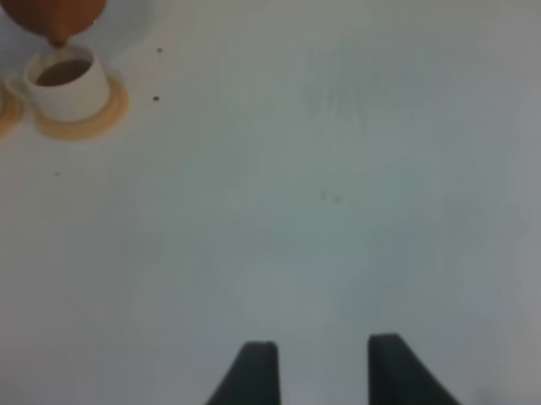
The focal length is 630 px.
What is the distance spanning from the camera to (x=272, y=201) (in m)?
0.42

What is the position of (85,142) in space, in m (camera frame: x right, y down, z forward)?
(-0.134, -0.044, 0.468)

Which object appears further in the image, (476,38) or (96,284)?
(476,38)

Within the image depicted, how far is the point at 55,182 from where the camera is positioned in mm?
446

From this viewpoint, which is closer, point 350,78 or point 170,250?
point 170,250

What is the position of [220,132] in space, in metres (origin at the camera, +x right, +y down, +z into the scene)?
(-0.037, -0.051, 0.461)

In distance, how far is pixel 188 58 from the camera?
517mm

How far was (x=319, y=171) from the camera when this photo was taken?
0.43m

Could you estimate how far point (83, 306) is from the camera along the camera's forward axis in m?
0.38

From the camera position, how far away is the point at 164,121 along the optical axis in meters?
0.47

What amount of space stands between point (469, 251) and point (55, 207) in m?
0.27

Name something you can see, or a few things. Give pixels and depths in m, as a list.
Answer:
- filled teacup (65, 81): 0.474 m

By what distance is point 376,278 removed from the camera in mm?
373

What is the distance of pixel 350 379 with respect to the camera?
13.23 inches

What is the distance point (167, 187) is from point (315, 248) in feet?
0.37

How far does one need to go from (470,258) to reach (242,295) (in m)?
0.14

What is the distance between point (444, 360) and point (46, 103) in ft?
1.04

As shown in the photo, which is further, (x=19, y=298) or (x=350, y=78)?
(x=350, y=78)
